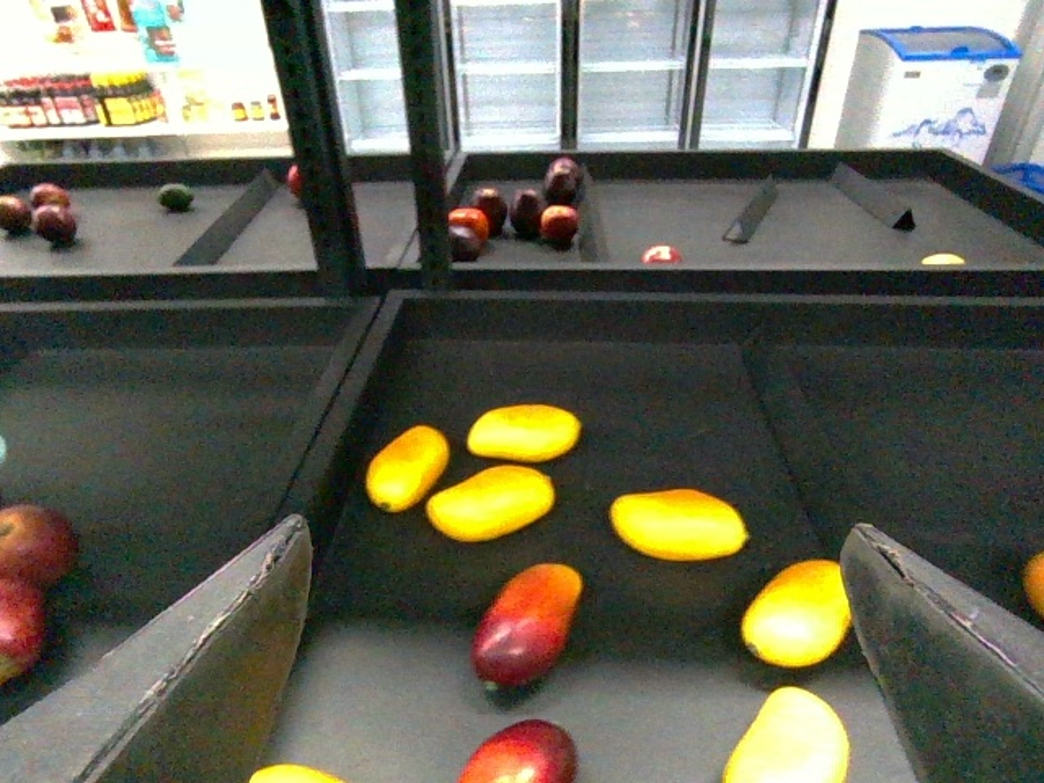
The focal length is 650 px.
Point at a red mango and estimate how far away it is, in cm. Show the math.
Position in the image: (526, 623)
Edges: (491, 606), (564, 643)
Apparent span = √((564 - 491)² + (643 - 606)²) = 82 px
True span ≈ 6.5 cm
Depth = focal length × true span / apparent span = 650 × 6.5 / 82 = 51.5 cm
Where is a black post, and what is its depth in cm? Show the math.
Position in the image: (312, 147)
Edges: (294, 150), (337, 141)
Apparent span = √((337 - 294)² + (150 - 141)²) = 44 px
True span ≈ 5.6 cm
Depth = focal length × true span / apparent span = 650 × 5.6 / 44 = 82.7 cm
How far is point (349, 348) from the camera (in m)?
0.832
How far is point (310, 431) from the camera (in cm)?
68.5
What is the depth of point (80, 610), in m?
0.557
